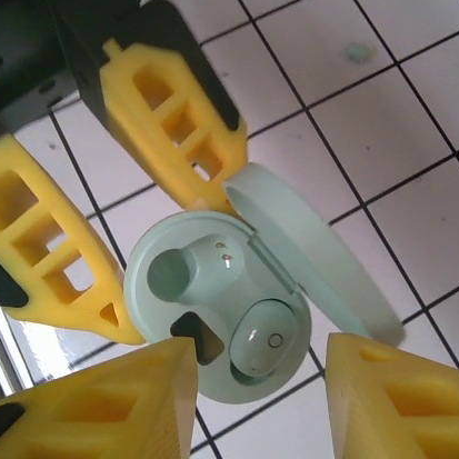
For a grab at the centre of this view, which way would the grab be too far relative to the lid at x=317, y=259, left or right?
=> Left.
If you counted objects on each side of the photo's vertical midline, which side's count, left or right, would include the lid?
=> Right.
